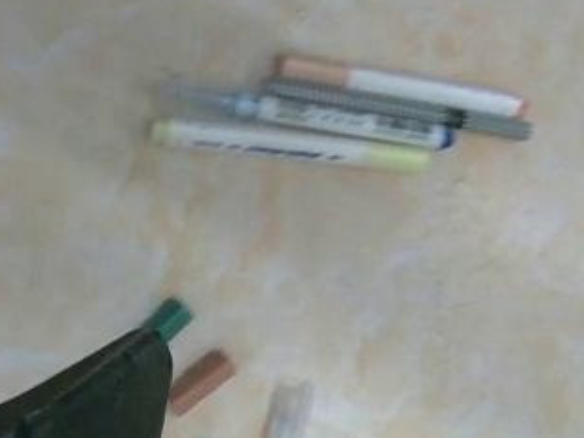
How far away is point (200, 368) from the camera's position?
1.133 ft

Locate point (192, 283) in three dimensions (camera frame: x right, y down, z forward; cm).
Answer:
(-4.1, 2.8, 35.4)

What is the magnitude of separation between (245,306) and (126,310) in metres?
0.049

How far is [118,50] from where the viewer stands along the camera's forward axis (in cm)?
36.3

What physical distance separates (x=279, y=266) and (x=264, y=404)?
0.197 feet

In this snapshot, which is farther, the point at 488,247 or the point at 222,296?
the point at 488,247

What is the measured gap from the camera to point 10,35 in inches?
13.94

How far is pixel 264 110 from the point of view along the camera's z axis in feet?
1.186

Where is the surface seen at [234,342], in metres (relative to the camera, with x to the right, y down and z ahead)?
(-0.023, 0.053, 0.354)

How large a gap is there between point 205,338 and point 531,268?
160mm

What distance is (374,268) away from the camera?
0.372 metres

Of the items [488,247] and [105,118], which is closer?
[105,118]

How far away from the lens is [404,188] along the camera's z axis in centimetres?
38.2

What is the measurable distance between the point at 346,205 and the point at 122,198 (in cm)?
9.7

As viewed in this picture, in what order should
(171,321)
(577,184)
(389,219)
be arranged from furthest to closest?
(577,184) → (389,219) → (171,321)

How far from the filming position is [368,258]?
37.3 cm

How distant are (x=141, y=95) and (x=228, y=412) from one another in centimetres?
13.9

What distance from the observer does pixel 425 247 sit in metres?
0.379

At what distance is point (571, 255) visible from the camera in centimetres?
39.6

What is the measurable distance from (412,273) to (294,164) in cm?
7.4

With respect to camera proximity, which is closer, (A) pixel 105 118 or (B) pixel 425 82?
(A) pixel 105 118

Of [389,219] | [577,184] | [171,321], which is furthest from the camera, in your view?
[577,184]

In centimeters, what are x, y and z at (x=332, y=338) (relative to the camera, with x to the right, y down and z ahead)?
(1.9, 5.3, 36.3)
